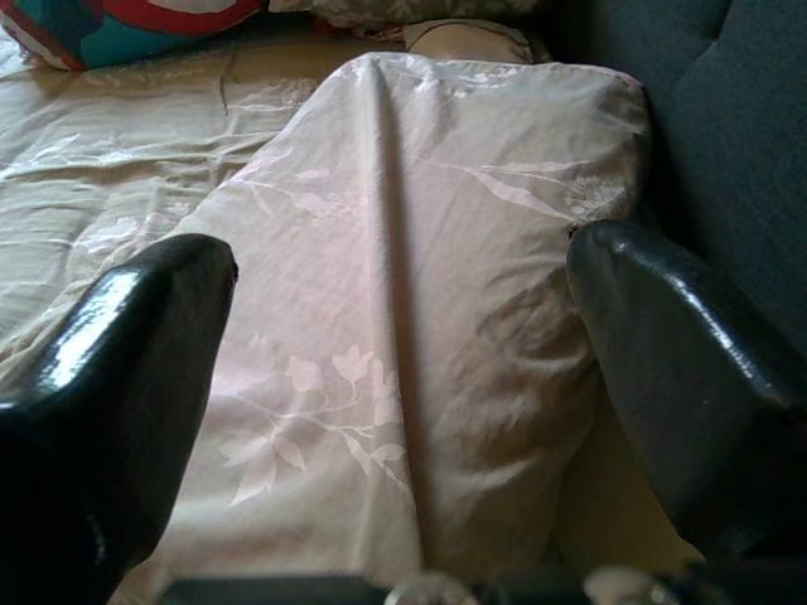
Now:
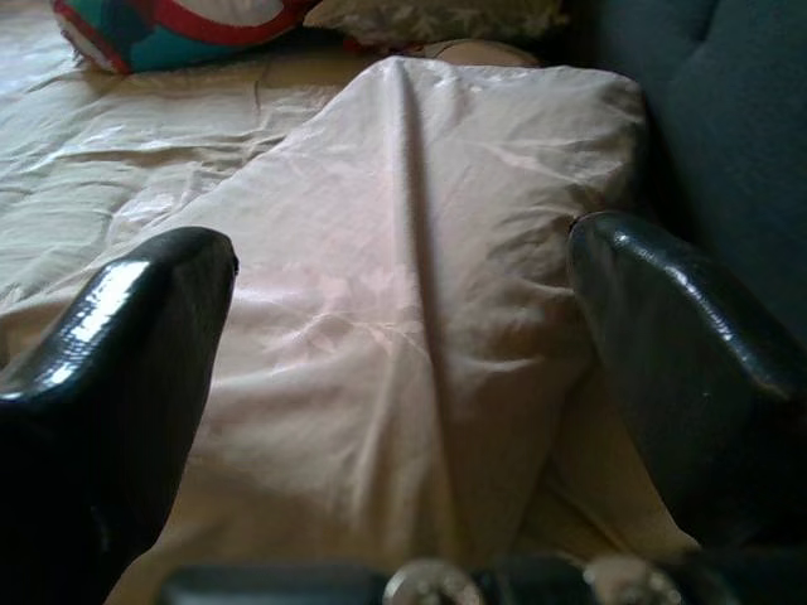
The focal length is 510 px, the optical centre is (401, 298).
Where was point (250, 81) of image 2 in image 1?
[215, 75]
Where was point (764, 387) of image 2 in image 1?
on the gripper
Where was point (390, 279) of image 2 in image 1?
[367, 362]
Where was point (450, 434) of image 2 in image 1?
hidden
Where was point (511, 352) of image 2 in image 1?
[505, 455]
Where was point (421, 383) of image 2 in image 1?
[403, 526]
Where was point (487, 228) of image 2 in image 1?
[475, 289]
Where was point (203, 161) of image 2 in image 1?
[167, 177]
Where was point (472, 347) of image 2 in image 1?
[461, 457]
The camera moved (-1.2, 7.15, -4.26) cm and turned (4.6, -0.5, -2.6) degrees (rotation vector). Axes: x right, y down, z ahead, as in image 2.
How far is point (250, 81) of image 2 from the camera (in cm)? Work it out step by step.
In image 1: (215, 75)
Lens distortion: small
Corrected for the turn = (215, 75) rotated by (-4.6, 0.5, 2.6) degrees = (235, 115)
Parallax in y = 115 - 81 = 34 px
Pixels from centre = 115 - 298 = -183 px
Depth = (focal length * move down - pixels from centre * move ahead) / parallax = (510 * 7.15 - (-183) * (-4.26)) / 34 = (3646.5 - 779.58) / 34 = 2866.92 / 34 = 84.3 cm
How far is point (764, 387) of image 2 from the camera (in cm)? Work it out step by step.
In image 1: it moves with the camera, so can't triangulate
Depth: about 5.7 cm
